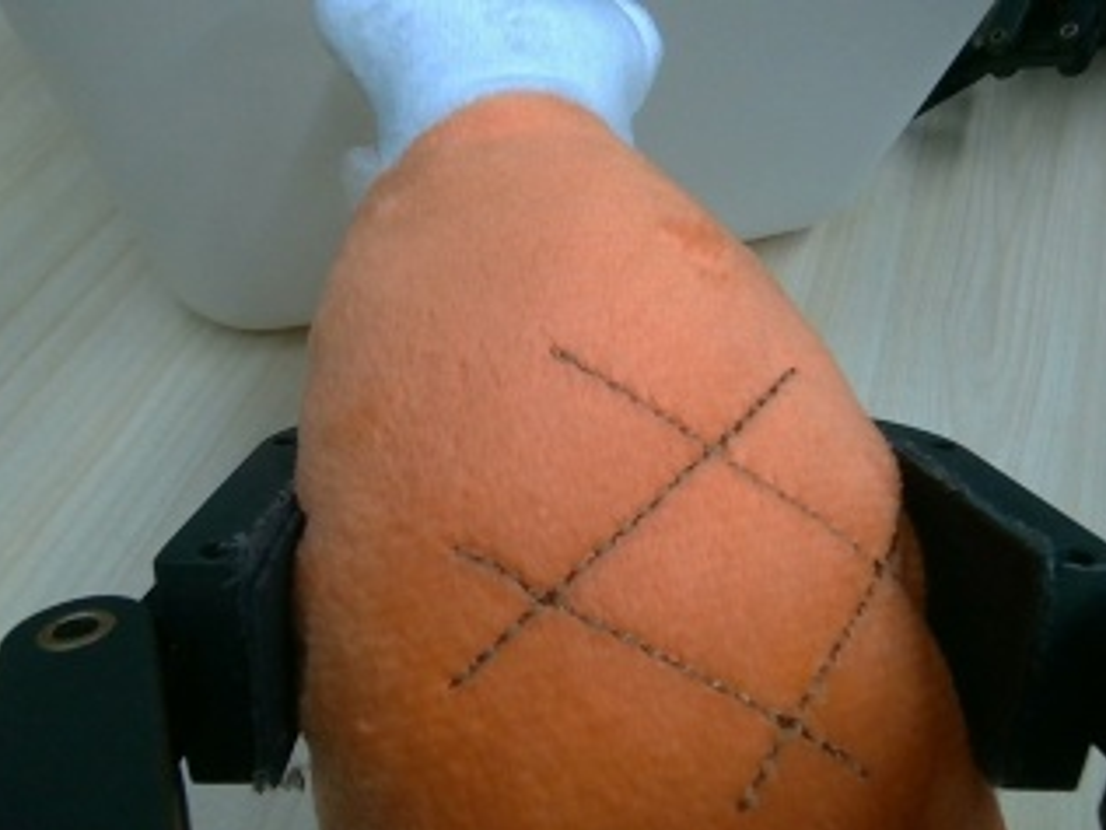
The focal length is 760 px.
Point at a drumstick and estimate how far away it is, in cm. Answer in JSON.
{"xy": [582, 436], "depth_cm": 6.8}
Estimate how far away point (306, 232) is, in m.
0.202
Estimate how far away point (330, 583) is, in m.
0.071
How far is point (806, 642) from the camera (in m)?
0.067
